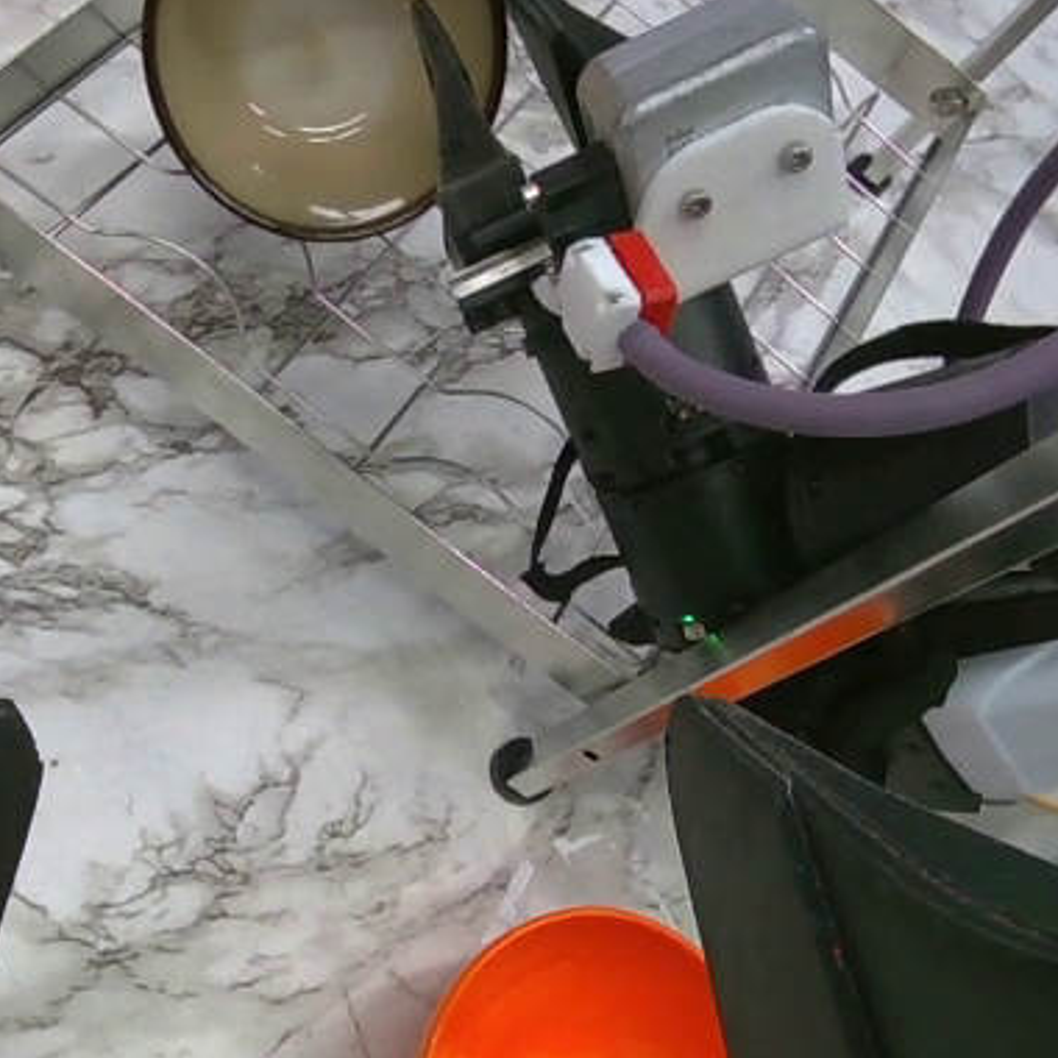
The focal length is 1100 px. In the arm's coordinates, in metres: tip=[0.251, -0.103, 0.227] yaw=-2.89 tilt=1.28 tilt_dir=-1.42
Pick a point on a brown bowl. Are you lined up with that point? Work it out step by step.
Brown bowl: at (285, 68)
Where the gripper would land if lowered vertically: (157, 896)
Error right in the picture: about 0.009 m
Error up in the picture: about 0.240 m
Picture right, in the arm's axes = (cos(yaw), sin(yaw)) = (cos(-2.89), sin(-2.89)) = (-0.969, -0.249)
Picture up, in the arm's axes = (-sin(yaw), cos(yaw)) = (0.249, -0.969)
Move = error right * picture right + error up * picture up = 0.009 * (-0.969, -0.249) + 0.240 * (0.249, -0.969) = (0.051, -0.235) m
Target = tip + move = (0.251, -0.103) + (0.051, -0.235) = (0.302, -0.338) m
Length of the move = sqrt(0.051^2 + (-0.235)^2) = 0.240 m
Lined up (within 0.02 m)? 0.240 >= 0.02, so no
